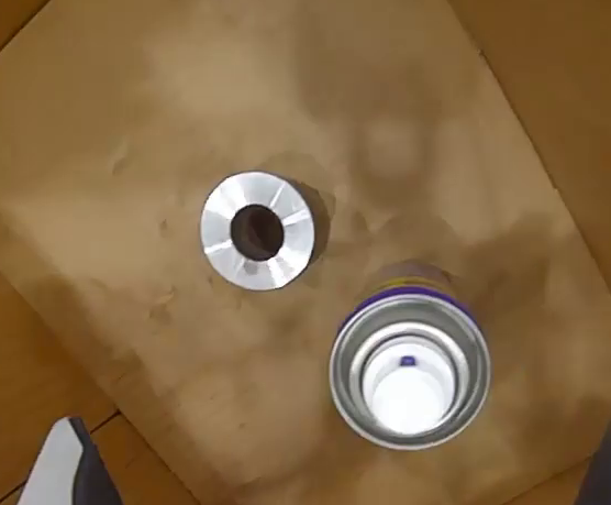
depth to pixel [69, 469] - 0.099 m
depth to the upright spray can seen at [409, 372] - 0.128 m
depth to pixel [511, 376] - 0.225 m
depth to pixel [306, 120] - 0.228 m
depth to pixel [324, 85] - 0.225 m
depth to pixel [502, 402] - 0.227 m
